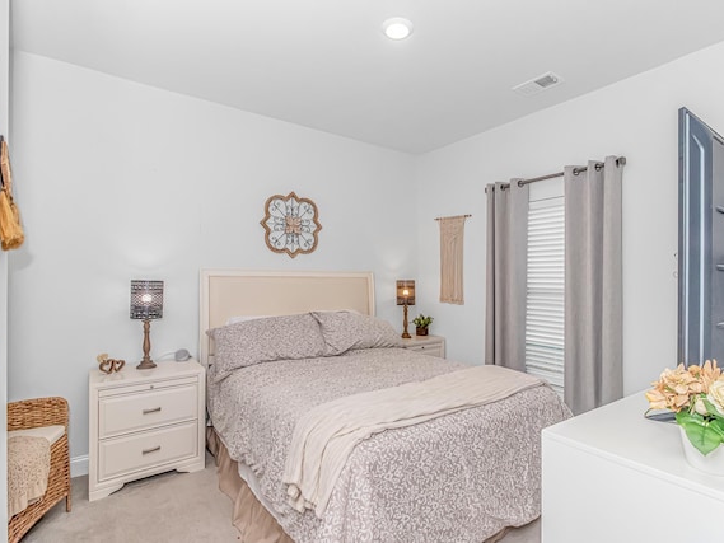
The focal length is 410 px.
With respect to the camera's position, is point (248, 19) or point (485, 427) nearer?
point (485, 427)

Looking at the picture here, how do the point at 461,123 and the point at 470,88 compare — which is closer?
the point at 470,88

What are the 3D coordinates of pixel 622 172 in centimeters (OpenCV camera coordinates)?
(184, -70, 283)

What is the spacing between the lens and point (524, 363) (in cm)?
344

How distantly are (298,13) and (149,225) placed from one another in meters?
1.81

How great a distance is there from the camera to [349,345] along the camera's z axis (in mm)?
3199

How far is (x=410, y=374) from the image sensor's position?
100 inches

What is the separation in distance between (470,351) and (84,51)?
12.3 ft

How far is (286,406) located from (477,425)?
0.92m

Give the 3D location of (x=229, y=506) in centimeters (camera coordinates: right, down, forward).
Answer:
(-75, 134, 235)

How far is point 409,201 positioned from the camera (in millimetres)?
4565

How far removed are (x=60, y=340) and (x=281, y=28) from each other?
2398mm

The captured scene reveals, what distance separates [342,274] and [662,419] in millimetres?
2906

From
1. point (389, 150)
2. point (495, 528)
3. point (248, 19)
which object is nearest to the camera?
point (495, 528)

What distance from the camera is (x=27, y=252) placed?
8.58ft

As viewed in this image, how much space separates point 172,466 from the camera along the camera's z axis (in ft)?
8.77

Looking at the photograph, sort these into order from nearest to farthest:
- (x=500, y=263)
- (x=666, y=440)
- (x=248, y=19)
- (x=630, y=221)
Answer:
(x=666, y=440) < (x=248, y=19) < (x=630, y=221) < (x=500, y=263)

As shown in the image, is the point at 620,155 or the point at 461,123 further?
the point at 461,123

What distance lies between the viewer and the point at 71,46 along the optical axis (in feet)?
8.34

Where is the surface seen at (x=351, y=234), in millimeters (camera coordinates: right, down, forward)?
(-99, -370, 4102)

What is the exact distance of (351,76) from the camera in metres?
2.85

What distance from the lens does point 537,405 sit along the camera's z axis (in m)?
2.15

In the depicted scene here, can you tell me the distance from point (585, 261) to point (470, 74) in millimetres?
1570
